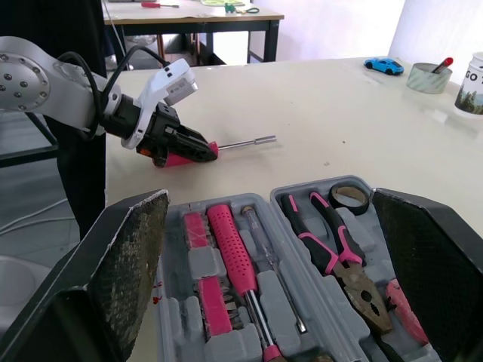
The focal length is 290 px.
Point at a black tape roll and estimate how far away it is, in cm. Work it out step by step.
Pixel: (346, 188)
Edge pixels: (329, 190), (368, 204)
Size in the image = sqrt((368 - 329)^2 + (204 - 190)^2) = 41 px
Physical size ≈ 4.5 cm
Distance from the camera = focal length * physical size / size in the image = 290 * 4.5 / 41 = 31.8 cm
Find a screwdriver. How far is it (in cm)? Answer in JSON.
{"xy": [175, 160], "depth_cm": 38.5}
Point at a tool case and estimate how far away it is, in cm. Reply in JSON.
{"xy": [337, 332], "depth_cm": 21.2}
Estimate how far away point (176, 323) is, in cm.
21.5
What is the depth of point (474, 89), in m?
0.515
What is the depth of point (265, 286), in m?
0.240
